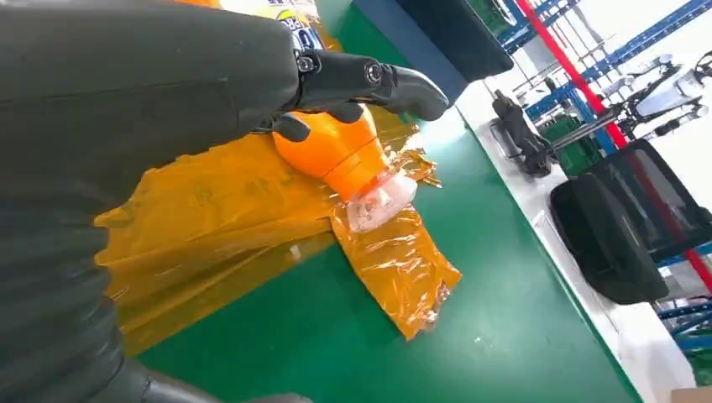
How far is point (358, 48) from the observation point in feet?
1.591

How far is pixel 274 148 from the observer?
11.28 inches

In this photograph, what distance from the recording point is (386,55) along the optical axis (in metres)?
0.531

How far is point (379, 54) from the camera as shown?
52.1 cm
